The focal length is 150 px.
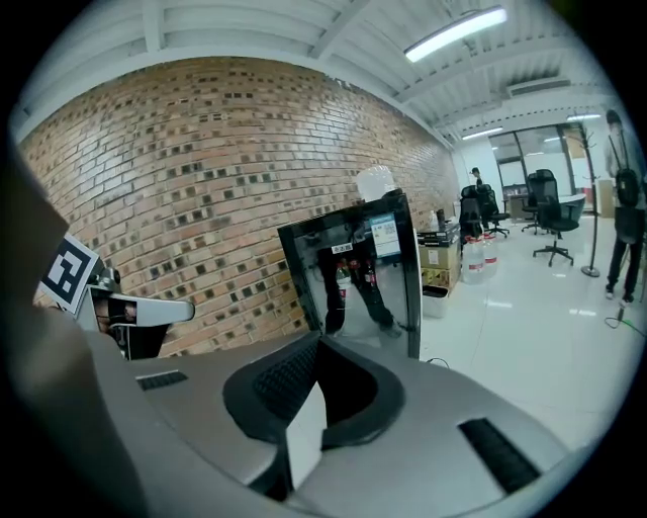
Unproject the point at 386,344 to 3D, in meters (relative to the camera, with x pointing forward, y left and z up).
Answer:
(0.472, -0.234, -0.331)

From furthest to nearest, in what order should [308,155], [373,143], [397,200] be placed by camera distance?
[373,143], [308,155], [397,200]

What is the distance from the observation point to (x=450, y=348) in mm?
780

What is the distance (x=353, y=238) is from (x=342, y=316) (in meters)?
0.265

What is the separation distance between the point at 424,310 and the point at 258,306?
1355mm

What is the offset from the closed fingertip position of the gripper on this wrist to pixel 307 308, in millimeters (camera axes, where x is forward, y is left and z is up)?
(403, 39, -142)

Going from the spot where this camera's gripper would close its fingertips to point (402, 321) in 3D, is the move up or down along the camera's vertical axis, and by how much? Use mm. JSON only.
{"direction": "down", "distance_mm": 173}

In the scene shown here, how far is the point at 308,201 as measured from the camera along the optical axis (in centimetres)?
89.2

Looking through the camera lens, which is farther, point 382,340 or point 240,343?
point 240,343

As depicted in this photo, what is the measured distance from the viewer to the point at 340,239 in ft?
1.396

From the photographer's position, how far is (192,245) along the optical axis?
1.876ft

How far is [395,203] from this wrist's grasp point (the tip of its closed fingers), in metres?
0.375

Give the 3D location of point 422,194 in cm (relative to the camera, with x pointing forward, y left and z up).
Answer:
(180.5, -138.5, 78.3)

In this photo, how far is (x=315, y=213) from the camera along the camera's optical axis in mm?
918

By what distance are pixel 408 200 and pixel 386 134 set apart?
0.809m

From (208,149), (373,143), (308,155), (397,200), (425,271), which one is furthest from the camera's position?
(425,271)

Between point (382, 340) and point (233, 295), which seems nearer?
point (382, 340)

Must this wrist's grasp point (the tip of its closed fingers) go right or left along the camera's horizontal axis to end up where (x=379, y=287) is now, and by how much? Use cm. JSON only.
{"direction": "right", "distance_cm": 18.1}

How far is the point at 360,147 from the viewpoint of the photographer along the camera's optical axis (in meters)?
1.146

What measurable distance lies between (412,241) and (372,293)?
0.193 m

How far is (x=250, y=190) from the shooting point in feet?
2.329

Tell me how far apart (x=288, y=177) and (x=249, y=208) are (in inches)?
11.60

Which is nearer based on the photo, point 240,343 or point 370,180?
point 240,343

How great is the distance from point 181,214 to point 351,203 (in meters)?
1.023

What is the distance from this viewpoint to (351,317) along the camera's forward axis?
481 mm

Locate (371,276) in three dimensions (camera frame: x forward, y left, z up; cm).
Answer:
(43.1, -14.7, -7.3)

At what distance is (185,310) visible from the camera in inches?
5.65
